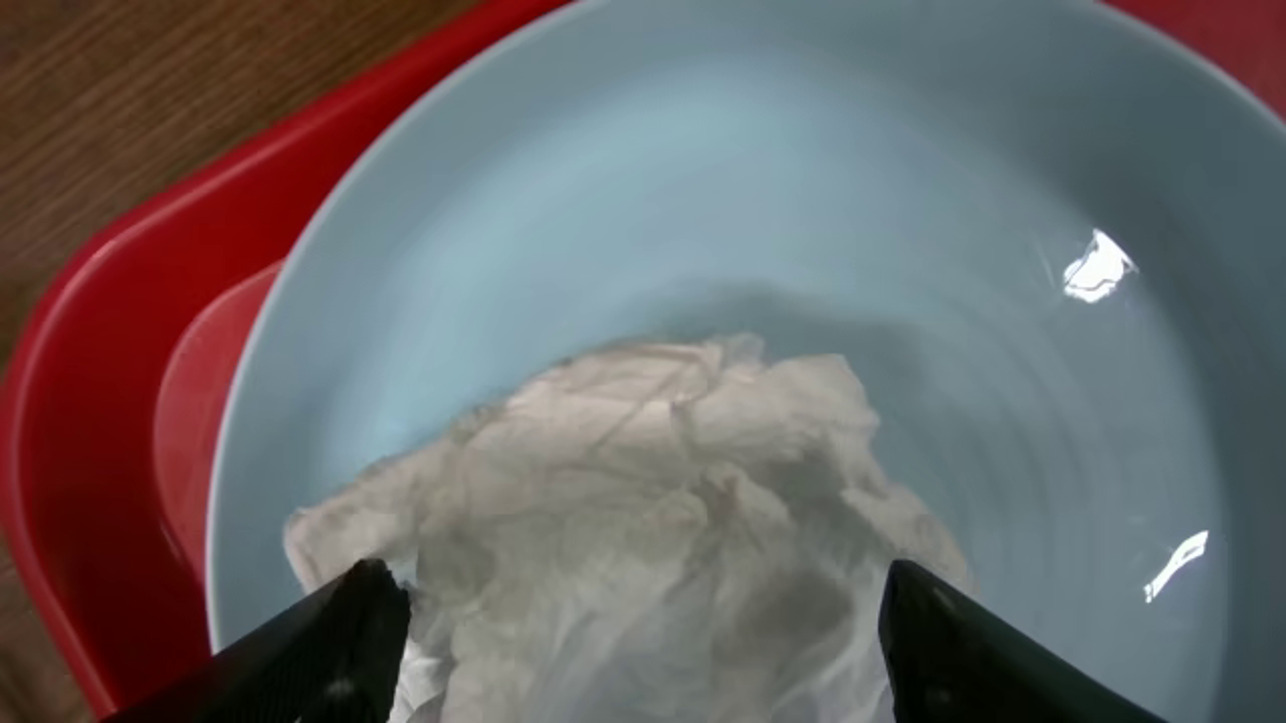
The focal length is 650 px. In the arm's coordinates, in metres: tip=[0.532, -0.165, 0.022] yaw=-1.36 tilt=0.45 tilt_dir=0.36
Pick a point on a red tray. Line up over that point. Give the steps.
Red tray: at (123, 364)
Where the gripper would land: (639, 584)
Gap right in the image ≈ -0.095 m
Gap up in the image ≈ 0.032 m
Image right, in the arm's axes = (cos(yaw), sin(yaw)) = (cos(-1.36), sin(-1.36)) = (0.209, -0.978)
Image up, in the arm's axes = (-sin(yaw), cos(yaw)) = (0.978, 0.209)
Move = gap right × image right + gap up × image up = -0.095 × (0.209, -0.978) + 0.032 × (0.978, 0.209) = (0.011, 0.100) m
New position = tip + move = (0.532, -0.165) + (0.011, 0.100) = (0.543, -0.065) m
Length of the move = √(0.011² + 0.100²) = 0.101 m
Lined up before moving (within 0.02 m)? 0.101 ≥ 0.02, so no
